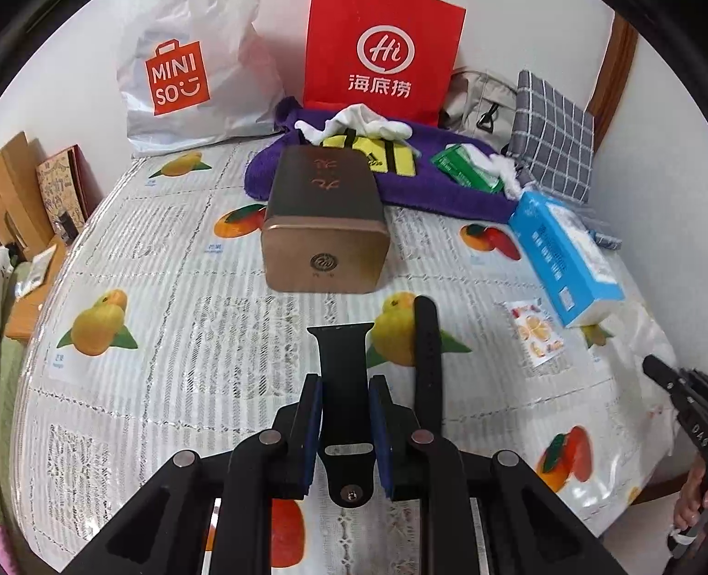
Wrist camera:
distance from camera to the fruit-print tablecloth seen at (x=165, y=268)	20.1 centimeters
farther target (the spot at pixel (x=196, y=122), the spot at pixel (x=414, y=306))	the spot at pixel (x=196, y=122)
closest between the spot at pixel (x=490, y=165) and the brown box seen at (x=326, y=231)	the brown box seen at (x=326, y=231)
dist the brown box seen at (x=326, y=231) to the fruit-print tablecloth seen at (x=165, y=268)	14.8 centimeters
the spot at pixel (x=399, y=149) observed depth	30.4 centimeters
